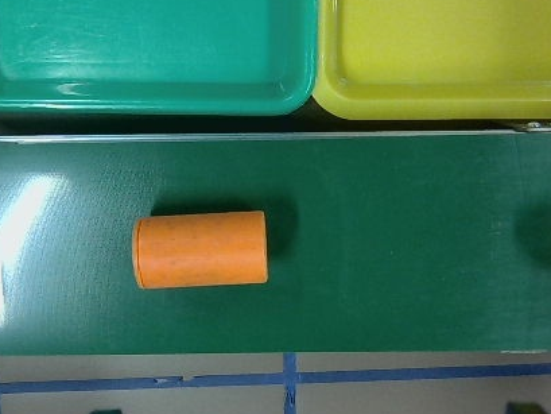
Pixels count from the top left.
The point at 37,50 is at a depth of 44.8 cm.
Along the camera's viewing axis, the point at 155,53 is 44.9 cm out.
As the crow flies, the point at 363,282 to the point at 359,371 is 12.1 cm.
